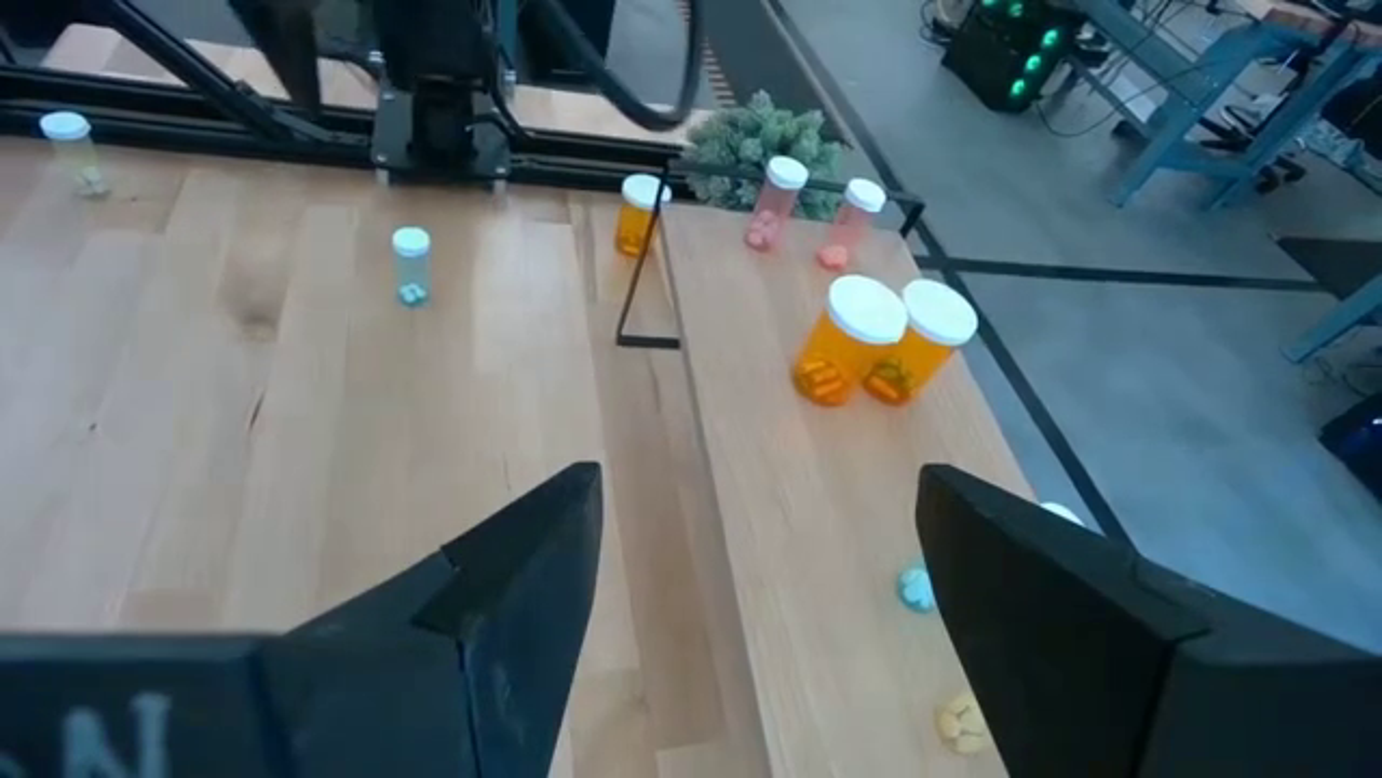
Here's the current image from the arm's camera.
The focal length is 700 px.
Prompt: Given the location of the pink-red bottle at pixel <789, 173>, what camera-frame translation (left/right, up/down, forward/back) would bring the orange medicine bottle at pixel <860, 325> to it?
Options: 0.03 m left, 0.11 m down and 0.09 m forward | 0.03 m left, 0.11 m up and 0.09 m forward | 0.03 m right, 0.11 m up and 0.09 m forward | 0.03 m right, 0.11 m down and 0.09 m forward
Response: 0.03 m left, 0.11 m up and 0.09 m forward

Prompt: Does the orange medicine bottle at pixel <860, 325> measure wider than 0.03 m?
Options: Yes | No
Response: Yes

